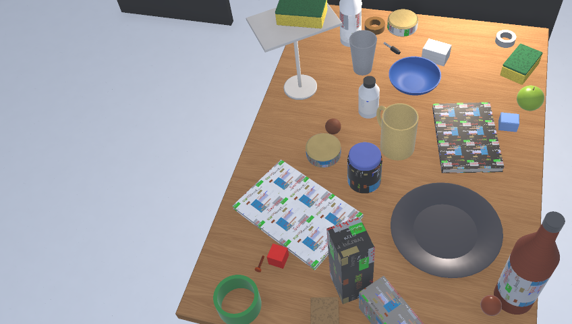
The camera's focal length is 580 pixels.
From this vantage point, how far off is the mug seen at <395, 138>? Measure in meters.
Looks like 1.33 m.

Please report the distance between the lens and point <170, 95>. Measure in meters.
Depth: 2.52 m.

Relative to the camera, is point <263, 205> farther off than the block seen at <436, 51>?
no

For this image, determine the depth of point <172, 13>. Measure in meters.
2.80 m from the camera.

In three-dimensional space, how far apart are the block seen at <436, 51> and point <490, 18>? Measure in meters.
Around 0.23 m.

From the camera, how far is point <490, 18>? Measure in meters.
The camera is 1.63 m from point <490, 18>.

